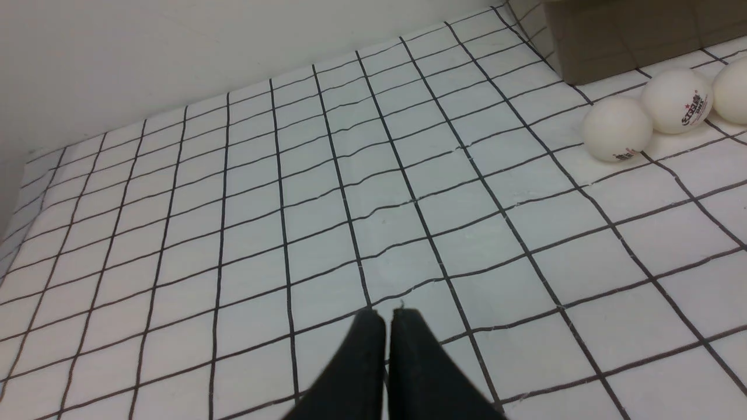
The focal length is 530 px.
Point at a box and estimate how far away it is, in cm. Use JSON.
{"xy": [597, 38], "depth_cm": 37.3}
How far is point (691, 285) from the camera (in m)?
0.264
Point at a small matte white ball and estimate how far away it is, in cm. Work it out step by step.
Pixel: (615, 126)
Opposite edges: (596, 103), (634, 155)
Span in pixels = sqrt((634 - 596)^2 + (155 - 103)^2) = 64 px
Real span ≈ 4.1 cm
Distance from the camera = focal length * real span / span in pixels = 530 * 4.1 / 64 = 34.0 cm
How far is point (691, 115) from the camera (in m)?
0.319
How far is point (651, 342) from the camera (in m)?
0.248
